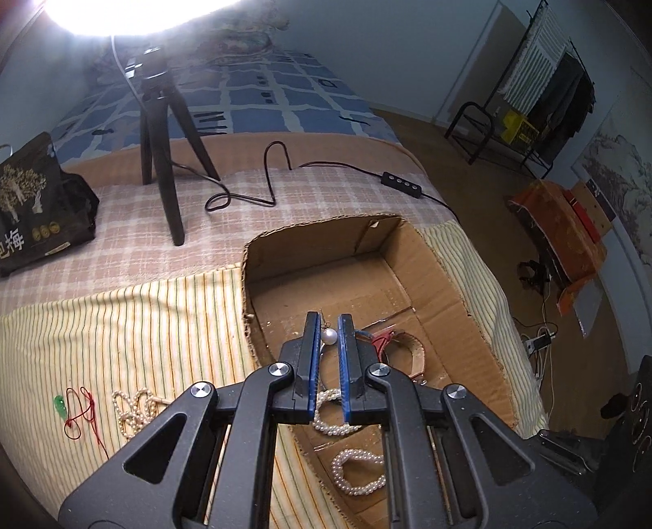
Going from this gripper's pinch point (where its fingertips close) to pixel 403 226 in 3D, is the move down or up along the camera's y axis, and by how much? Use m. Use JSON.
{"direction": "up", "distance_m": 0.066}

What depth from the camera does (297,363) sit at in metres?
0.084

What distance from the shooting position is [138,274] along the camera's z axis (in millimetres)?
203

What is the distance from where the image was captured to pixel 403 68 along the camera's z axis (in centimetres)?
129.2

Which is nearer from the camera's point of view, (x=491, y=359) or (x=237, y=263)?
(x=491, y=359)

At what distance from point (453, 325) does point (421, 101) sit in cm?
192.3

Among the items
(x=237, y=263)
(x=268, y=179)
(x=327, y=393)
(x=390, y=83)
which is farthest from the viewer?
(x=390, y=83)

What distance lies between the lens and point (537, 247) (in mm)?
1140

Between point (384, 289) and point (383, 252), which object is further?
point (383, 252)

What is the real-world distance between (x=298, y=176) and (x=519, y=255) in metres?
1.234

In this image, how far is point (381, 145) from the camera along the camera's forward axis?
47.4 centimetres

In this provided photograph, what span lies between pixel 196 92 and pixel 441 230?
663mm

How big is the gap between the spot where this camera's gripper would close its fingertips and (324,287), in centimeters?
11.5

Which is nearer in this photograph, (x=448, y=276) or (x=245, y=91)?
(x=448, y=276)

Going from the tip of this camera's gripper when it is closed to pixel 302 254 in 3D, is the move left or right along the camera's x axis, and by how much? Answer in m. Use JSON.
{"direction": "left", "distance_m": 0.022}

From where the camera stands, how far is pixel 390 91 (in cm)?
145.2

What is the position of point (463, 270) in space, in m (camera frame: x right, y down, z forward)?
(0.189, 0.018, 0.311)

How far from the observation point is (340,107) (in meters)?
0.595

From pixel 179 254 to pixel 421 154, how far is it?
137.9 centimetres

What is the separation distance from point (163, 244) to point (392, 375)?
0.261 metres

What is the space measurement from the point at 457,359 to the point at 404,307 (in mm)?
81

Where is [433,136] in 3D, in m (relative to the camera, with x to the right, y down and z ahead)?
(0.763, -0.868, 1.541)

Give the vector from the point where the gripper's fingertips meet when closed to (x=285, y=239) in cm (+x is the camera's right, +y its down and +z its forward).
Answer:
(-3.4, -5.0, 7.4)

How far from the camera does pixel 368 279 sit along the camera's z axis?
26.4 centimetres

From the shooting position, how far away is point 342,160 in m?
0.396

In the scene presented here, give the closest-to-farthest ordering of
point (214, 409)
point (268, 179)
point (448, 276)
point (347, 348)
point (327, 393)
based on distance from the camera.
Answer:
point (214, 409) < point (347, 348) < point (327, 393) < point (448, 276) < point (268, 179)

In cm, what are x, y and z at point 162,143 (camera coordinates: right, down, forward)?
(-15.5, -10.7, 18.2)
